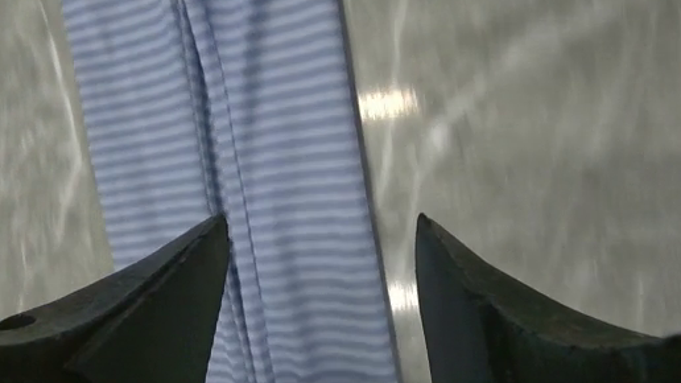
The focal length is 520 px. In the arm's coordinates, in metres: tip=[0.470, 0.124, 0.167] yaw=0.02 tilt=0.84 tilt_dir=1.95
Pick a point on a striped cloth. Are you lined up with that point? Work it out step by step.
Striped cloth: at (217, 102)
Where the gripper would land, going straight down: (429, 171)
Error right in the picture ≈ -0.136 m
Error up in the picture ≈ 0.040 m
Picture right, in the arm's axes = (cos(yaw), sin(yaw)) = (cos(0.02), sin(0.02)) = (1.000, 0.020)
Picture up, in the arm's axes = (-sin(yaw), cos(yaw)) = (-0.020, 1.000)
Move = error right × picture right + error up × picture up = -0.136 × (1.000, 0.020) + 0.040 × (-0.020, 1.000) = (-0.137, 0.037) m
Goal = tip + move = (0.470, 0.124) + (-0.137, 0.037) = (0.333, 0.161) m
Length of the move = √((-0.137)² + 0.037²) = 0.142 m
Lined up (within 0.02 m)? 0.142 ≥ 0.02, so no
